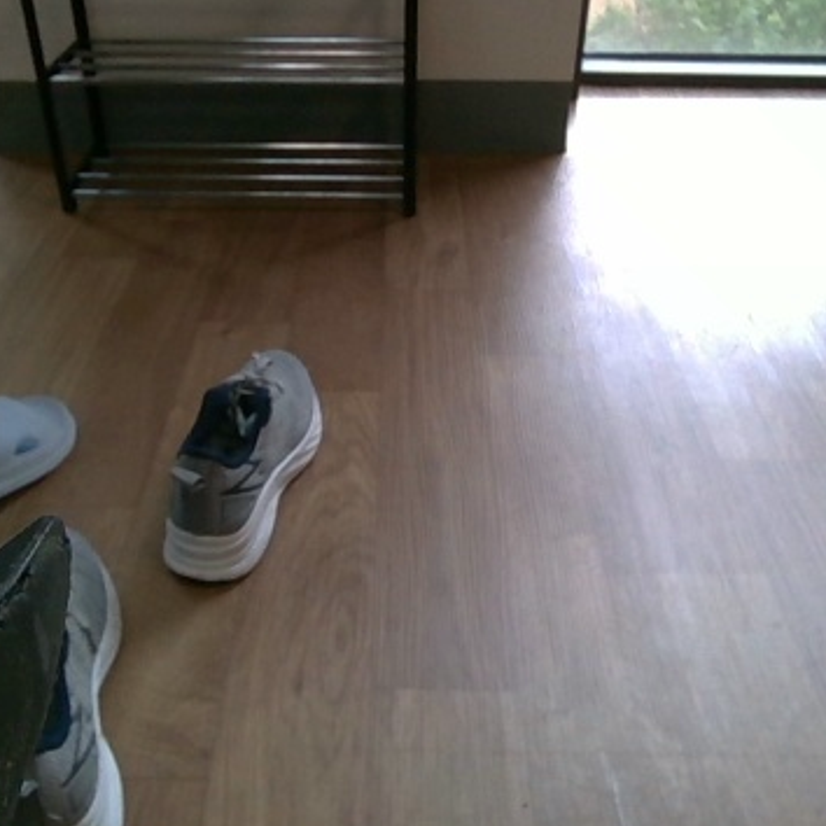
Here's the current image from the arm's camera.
Teleop here, how wide is the grey knit sneaker located at (257,430) so I can set the jaws? Measure in millimetres. Leave out the unit.
Answer:
90
What's the camera's distance to the rack? Measure in millimetres. Leave out the unit.
Answer:
1393
Need depth of the grey knit sneaker located at (257,430) from the camera. Measure in millimetres. Leave out the unit.
Answer:
733
